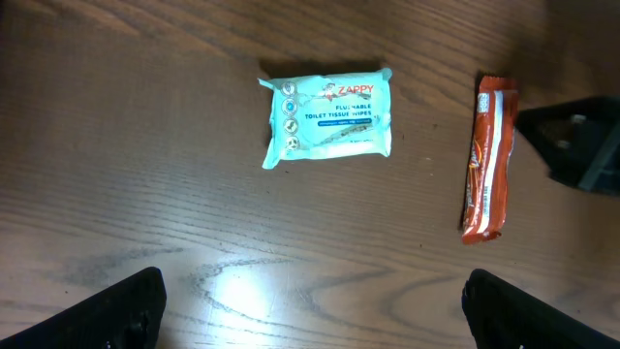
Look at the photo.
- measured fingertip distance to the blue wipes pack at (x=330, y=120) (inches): 7.8
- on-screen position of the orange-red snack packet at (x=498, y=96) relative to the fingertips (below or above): above
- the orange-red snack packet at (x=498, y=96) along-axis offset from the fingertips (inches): 10.6
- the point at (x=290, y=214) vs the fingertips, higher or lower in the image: higher
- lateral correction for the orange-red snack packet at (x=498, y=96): right
